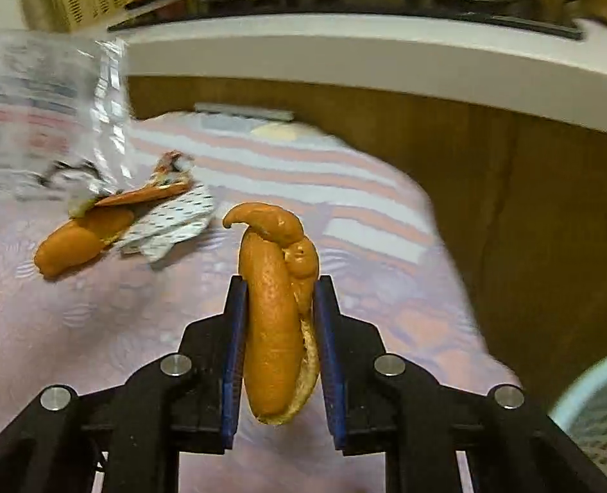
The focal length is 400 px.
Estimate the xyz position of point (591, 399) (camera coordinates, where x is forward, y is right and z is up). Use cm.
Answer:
(22.2, 21.4, -12.2)

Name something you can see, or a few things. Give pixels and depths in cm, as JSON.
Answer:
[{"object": "dotted white wrapper", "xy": [172, 222], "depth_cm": 28.6}, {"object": "patterned tablecloth", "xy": [27, 343], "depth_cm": 24.2}, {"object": "orange peel", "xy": [274, 311], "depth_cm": 11.1}, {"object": "white kitchen counter", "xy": [412, 49], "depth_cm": 29.1}]

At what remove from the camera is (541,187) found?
328 mm

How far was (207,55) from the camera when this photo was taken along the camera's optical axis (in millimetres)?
399

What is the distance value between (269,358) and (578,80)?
0.990 feet

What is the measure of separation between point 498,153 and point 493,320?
0.812 feet

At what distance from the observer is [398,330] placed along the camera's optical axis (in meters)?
0.228

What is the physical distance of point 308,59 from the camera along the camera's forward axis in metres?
0.347

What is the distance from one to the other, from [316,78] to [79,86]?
0.255 meters

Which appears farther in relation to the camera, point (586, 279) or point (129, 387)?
point (586, 279)

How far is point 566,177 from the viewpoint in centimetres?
30.7

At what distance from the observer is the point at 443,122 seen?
0.338 meters

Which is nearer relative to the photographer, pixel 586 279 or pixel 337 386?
pixel 337 386

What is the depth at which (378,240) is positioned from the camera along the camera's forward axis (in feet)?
0.898

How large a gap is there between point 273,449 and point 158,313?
0.126 meters

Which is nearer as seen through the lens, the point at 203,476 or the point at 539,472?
the point at 539,472

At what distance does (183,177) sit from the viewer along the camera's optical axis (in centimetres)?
31.9

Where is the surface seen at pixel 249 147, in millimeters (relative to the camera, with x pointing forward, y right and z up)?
(385, -54, 99)
